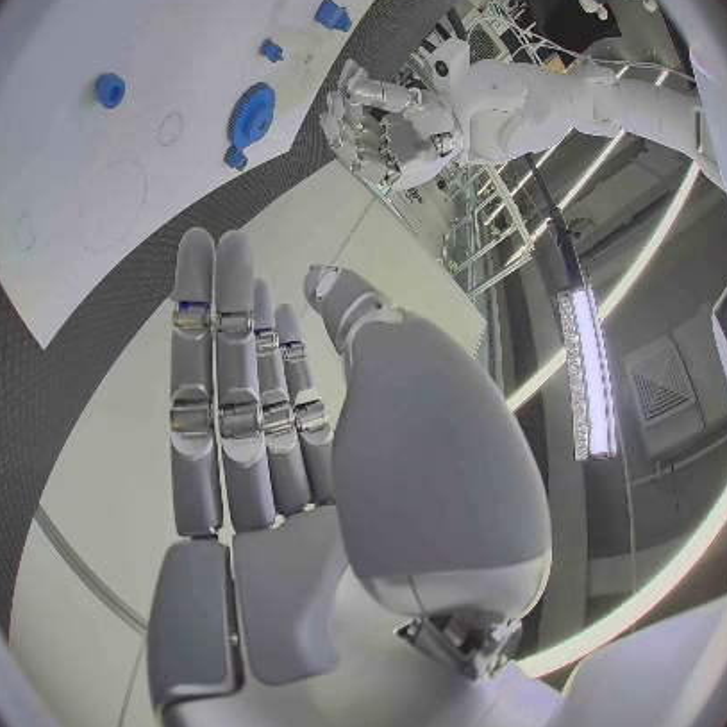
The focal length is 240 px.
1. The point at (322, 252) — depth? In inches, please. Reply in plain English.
The point at (322, 252) is at a depth of 38.9 in.
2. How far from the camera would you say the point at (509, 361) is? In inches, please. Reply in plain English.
From the lens, the point at (509, 361) is about 93.6 in away.
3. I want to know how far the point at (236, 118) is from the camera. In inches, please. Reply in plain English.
The point at (236, 118) is at a depth of 6.2 in.
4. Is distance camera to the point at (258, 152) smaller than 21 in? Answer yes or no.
yes
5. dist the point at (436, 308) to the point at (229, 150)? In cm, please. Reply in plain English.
A straight line from the point at (436, 308) to the point at (229, 150) would be 120.5 cm long.
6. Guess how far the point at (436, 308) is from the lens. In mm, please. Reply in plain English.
The depth of the point at (436, 308) is 1265 mm.
